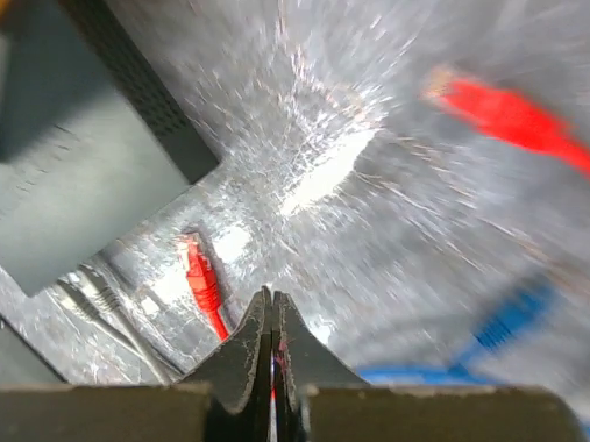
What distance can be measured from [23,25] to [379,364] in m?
0.21

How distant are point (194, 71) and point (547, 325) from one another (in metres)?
0.17

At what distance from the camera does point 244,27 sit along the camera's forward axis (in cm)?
17.0

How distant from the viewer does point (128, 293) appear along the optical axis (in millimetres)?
270

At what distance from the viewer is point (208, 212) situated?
218 mm

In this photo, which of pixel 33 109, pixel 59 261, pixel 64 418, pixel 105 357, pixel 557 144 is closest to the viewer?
pixel 64 418

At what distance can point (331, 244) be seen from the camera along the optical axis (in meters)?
0.20

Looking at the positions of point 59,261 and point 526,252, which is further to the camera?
point 59,261

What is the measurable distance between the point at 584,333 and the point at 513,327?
0.086 ft

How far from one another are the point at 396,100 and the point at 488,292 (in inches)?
3.37

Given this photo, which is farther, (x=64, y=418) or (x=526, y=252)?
(x=526, y=252)

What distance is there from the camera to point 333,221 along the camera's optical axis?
19.5 centimetres

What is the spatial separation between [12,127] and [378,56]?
0.539 feet

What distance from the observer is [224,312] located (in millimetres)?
247

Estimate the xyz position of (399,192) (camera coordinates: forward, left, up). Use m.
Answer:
(0.178, -0.040, 0.011)

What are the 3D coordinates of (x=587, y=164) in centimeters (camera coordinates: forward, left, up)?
(15.0, -9.5, 1.8)

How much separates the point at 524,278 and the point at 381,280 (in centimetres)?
5.6

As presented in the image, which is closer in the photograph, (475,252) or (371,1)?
(371,1)

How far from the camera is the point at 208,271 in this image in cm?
23.2

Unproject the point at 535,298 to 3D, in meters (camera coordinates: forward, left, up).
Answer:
(0.177, -0.093, -0.030)

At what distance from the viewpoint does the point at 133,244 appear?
0.815ft

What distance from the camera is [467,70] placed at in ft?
0.49

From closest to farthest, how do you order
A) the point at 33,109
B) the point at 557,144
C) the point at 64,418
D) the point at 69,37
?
the point at 64,418 → the point at 557,144 → the point at 69,37 → the point at 33,109
